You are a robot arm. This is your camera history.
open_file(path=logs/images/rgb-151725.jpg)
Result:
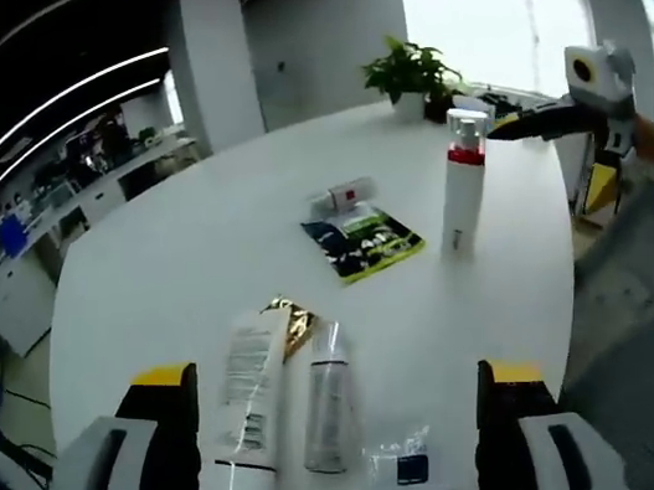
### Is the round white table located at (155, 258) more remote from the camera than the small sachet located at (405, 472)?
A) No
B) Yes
B)

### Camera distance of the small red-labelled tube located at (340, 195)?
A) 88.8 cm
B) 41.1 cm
B)

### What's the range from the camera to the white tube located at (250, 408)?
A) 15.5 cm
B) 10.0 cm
A)

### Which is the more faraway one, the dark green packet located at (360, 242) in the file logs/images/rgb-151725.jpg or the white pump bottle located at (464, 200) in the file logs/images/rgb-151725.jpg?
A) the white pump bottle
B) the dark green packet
B)

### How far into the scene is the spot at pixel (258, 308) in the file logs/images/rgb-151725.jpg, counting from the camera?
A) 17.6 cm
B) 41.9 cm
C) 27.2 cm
C)

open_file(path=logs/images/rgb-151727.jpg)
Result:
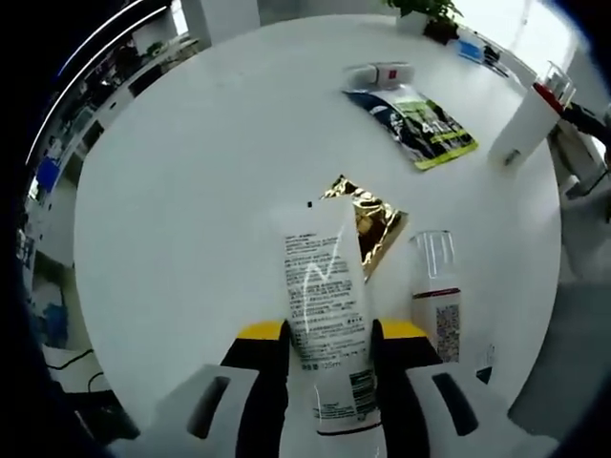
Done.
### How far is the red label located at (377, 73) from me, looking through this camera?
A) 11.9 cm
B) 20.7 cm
B)

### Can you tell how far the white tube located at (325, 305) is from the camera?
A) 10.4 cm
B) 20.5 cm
A)

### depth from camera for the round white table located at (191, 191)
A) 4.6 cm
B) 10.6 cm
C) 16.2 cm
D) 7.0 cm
C)

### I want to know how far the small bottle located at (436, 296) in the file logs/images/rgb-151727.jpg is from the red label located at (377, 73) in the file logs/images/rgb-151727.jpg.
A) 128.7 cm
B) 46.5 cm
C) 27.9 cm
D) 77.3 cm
C)

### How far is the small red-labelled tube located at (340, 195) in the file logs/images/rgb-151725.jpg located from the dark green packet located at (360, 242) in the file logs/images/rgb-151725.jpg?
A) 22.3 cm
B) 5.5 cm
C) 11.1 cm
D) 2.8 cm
C)

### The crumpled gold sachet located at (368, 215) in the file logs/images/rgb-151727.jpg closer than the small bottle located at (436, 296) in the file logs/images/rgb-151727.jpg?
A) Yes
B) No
B)

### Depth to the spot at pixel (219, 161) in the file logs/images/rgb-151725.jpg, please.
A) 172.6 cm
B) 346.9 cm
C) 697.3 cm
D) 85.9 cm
D)

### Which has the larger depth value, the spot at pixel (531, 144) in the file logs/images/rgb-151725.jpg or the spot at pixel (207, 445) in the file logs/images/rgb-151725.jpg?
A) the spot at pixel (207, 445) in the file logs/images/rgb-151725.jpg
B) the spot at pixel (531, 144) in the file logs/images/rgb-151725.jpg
B)

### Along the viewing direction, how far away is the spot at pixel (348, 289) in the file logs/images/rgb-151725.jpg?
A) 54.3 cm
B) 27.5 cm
B)

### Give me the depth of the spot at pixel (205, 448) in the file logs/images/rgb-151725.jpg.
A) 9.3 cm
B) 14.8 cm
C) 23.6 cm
B)

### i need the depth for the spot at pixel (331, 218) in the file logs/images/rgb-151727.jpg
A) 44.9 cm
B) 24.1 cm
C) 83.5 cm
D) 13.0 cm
D)

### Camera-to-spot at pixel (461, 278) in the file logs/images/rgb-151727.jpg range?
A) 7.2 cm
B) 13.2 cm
B)

